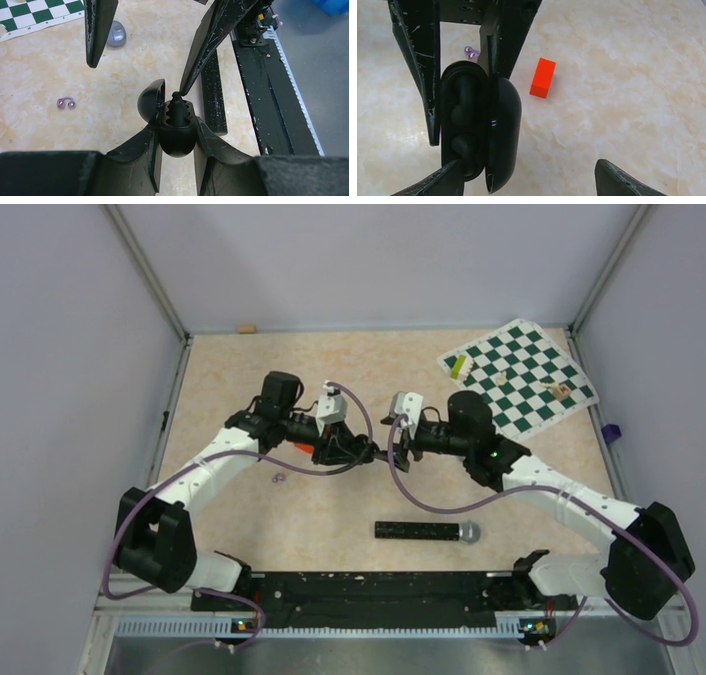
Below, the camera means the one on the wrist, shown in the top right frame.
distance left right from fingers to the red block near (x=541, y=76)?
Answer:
1.0 centimeters to the right
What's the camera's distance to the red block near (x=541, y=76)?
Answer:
39.9 centimeters
